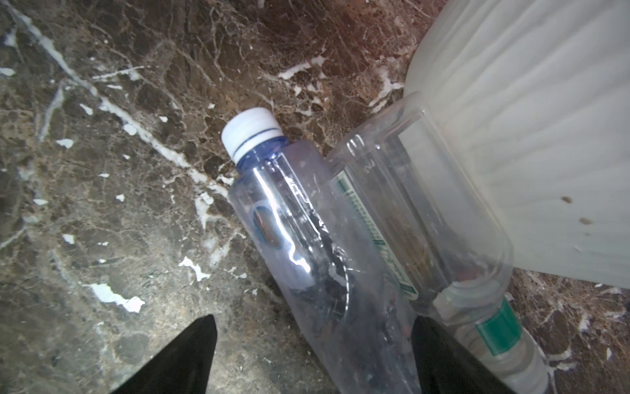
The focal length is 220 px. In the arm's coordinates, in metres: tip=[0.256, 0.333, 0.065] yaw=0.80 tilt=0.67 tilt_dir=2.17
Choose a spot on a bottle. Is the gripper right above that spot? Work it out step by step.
Bottle: pixel (348, 305)
Spot straight below the gripper: (307, 323)
Error right in the image: about 0.017 m
Error up in the image: about 0.010 m
Image right, in the arm's axes = (cos(yaw), sin(yaw)) = (cos(0.80), sin(0.80)) = (0.697, 0.717)
Image up, in the arm's axes = (-sin(yaw), cos(yaw)) = (-0.717, 0.697)
Move = error right * image right + error up * image up = 0.017 * (0.697, 0.717) + 0.010 * (-0.717, 0.697) = (0.005, 0.019) m
New position = tip + move = (0.256, 0.333) + (0.005, 0.019) = (0.261, 0.352) m
Length of the move = sqrt(0.005^2 + 0.019^2) = 0.01965 m
Lined up (within 0.02 m)? 0.01965 < 0.02, so yes
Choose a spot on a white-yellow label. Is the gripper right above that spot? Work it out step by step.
White-yellow label: pixel (342, 178)
Spot straight below the gripper: (307, 323)
Error right in the image: about 0.018 m
Error up in the image: about 0.065 m
Image right, in the arm's axes = (cos(yaw), sin(yaw)) = (cos(0.80), sin(0.80)) = (0.697, 0.717)
Image up, in the arm's axes = (-sin(yaw), cos(yaw)) = (-0.717, 0.697)
Move = error right * image right + error up * image up = 0.018 * (0.697, 0.717) + 0.065 * (-0.717, 0.697) = (-0.034, 0.058) m
New position = tip + move = (0.256, 0.333) + (-0.034, 0.058) = (0.222, 0.391) m
Length of the move = sqrt((-0.034)^2 + 0.058^2) = 0.067 m
Lined up (within 0.02 m)? 0.067 >= 0.02, so no
